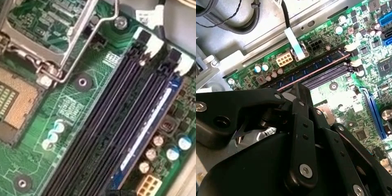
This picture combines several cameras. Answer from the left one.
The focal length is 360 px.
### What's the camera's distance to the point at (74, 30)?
About 20.2 centimetres

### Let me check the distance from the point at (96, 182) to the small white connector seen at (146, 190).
About 3.1 centimetres

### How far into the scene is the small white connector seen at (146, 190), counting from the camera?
About 21.6 centimetres

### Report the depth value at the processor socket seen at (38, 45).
About 20.9 centimetres

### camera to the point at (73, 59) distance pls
About 21.8 centimetres

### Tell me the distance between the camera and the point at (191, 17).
About 22.8 centimetres

